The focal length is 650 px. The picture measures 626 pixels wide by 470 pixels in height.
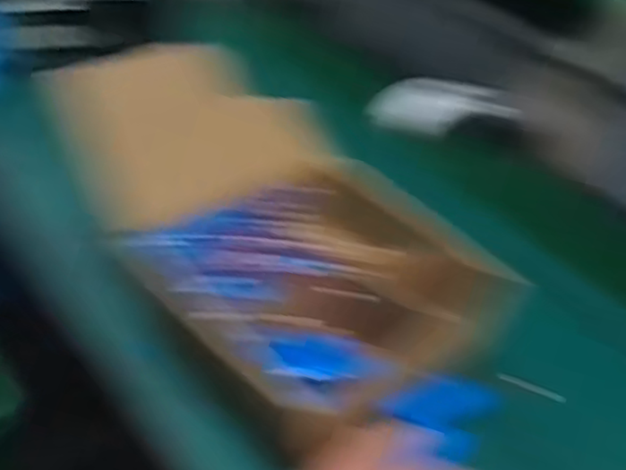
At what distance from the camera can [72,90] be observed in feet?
1.617

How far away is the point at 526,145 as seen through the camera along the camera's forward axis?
1.259m

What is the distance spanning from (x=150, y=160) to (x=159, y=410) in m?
0.214

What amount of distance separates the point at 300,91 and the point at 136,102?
80.9 cm

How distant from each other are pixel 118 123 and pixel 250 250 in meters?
0.156

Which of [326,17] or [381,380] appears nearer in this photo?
[381,380]

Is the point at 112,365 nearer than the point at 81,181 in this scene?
Yes

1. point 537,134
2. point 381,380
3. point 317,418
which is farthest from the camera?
point 537,134

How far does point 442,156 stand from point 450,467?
1.008m

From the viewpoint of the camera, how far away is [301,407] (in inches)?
15.55

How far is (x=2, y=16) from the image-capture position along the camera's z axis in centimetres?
72.8

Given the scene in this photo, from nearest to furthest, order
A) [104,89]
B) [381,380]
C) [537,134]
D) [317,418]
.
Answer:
[317,418]
[381,380]
[104,89]
[537,134]

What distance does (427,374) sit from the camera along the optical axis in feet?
1.542

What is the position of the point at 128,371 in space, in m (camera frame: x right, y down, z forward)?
(-0.131, 0.097, 0.456)

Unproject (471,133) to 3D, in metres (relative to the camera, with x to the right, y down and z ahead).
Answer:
(0.310, -0.198, 1.299)

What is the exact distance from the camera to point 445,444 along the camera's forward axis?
417 millimetres

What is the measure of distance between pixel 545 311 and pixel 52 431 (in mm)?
917

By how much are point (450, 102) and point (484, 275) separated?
355 mm

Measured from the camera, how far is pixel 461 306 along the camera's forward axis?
475 millimetres

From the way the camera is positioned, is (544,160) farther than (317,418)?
Yes

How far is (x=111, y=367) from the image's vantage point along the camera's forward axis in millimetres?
466

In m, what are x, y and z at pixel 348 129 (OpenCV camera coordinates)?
(0.073, -0.216, 1.353)

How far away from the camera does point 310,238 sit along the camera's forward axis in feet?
1.588
